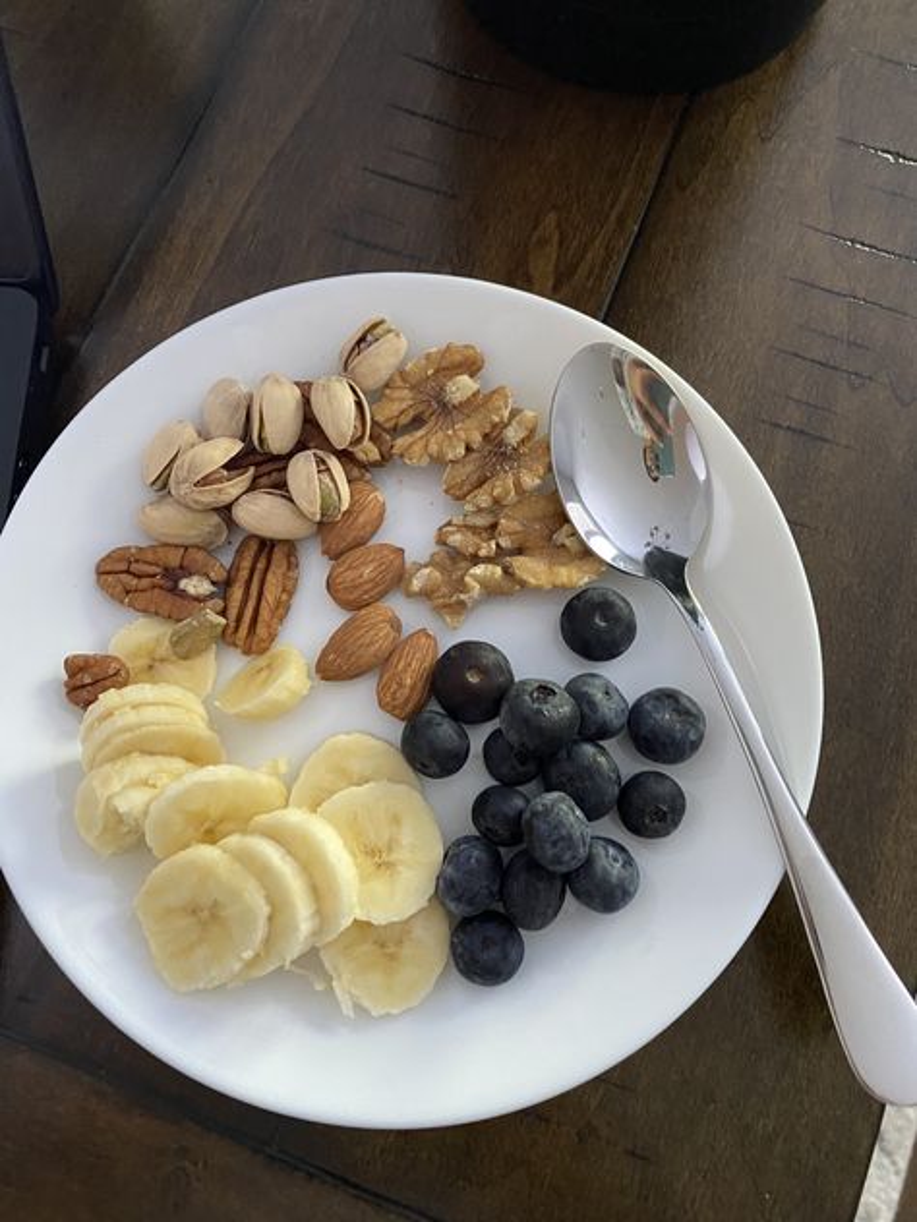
Q1. From the spot at pixel (440, 55), how far is the pecan half @ (163, 579)?
(A) 7 inches
(B) 12 inches
A1. A

Q2. how far away is the pecan half @ (163, 579) from the camera in this shot
(A) 37 inches
(B) 19 inches
A2. B

Q3. Checking: how far is the pistachio @ (182, 524) from my camera right now?
(A) 19 inches
(B) 13 inches
A3. A

Q4. Please estimate how far the spot at pixel (426, 0) lies from the pistachio @ (182, 524).
(A) 27 inches
(B) 7 inches
(C) 13 inches
A4. B

Q5. How far off is the spot at pixel (680, 925) from the spot at pixel (536, 557)?
(A) 4 inches
(B) 2 inches
(C) 13 inches
(D) 7 inches
A5. A

Q6. I'm checking: the spot at pixel (426, 0) further than 40 inches from the camera?
(A) No
(B) Yes
A6. A

Q7. Along the viewing direction, how far away is the spot at pixel (536, 557)?
(A) 2 inches
(B) 5 inches
(C) 19 inches
(D) 10 inches
A7. C

